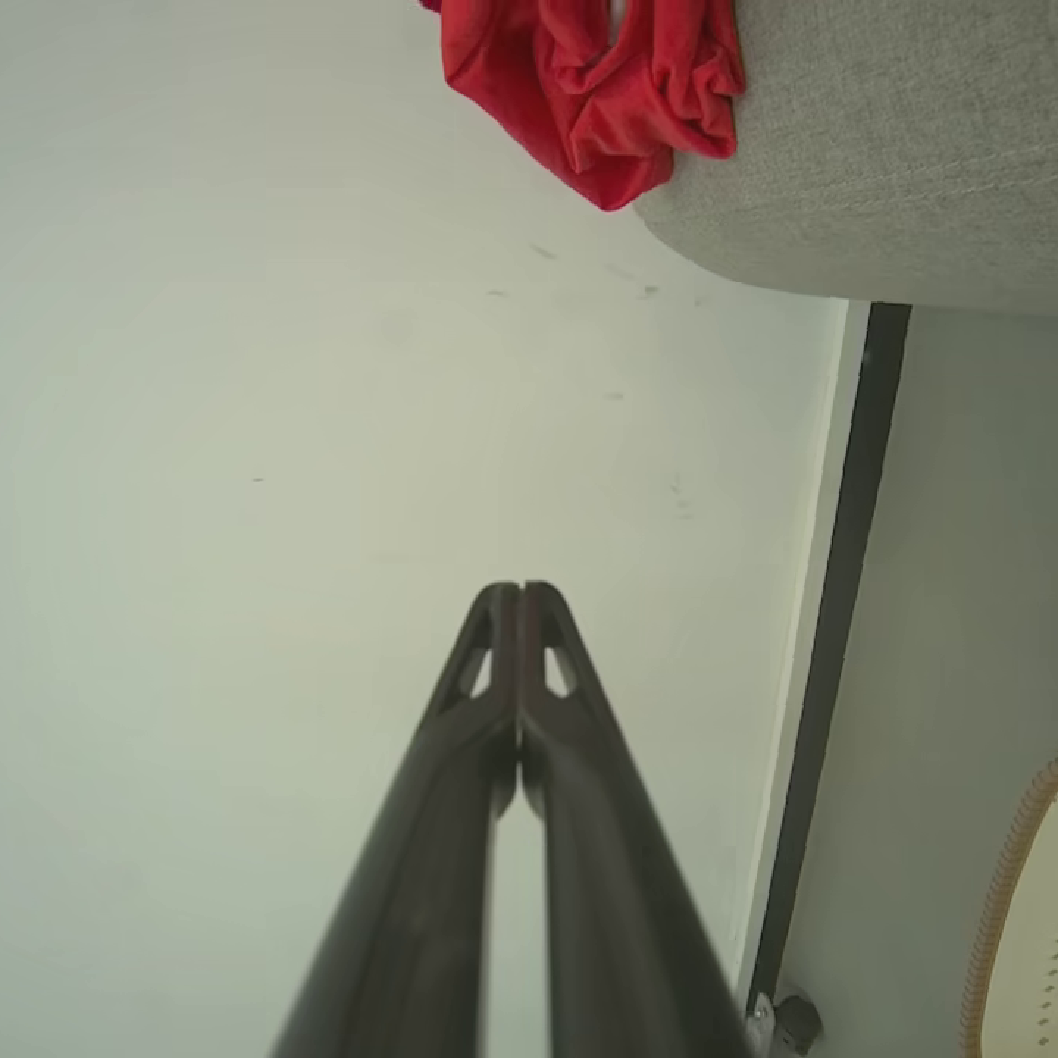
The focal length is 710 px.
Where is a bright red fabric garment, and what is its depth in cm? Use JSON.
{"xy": [597, 100], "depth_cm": 28.2}
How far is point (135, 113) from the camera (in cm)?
49.6
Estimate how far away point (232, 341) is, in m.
0.572
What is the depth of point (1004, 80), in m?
0.157
